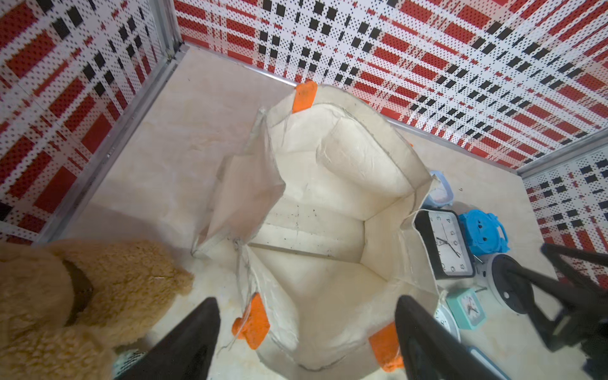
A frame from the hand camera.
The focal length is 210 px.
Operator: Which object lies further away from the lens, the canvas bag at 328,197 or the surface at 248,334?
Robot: The canvas bag at 328,197, I'd say.
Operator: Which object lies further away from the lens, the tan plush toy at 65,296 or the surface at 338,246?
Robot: The surface at 338,246, I'd say.
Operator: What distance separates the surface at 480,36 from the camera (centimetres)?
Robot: Roughly 47.9 cm.
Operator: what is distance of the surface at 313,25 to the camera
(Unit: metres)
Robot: About 0.502 m.
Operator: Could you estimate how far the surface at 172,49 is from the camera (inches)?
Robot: Looks like 21.4 in.
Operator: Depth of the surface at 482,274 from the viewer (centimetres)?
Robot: Somewhere near 49.4 cm.
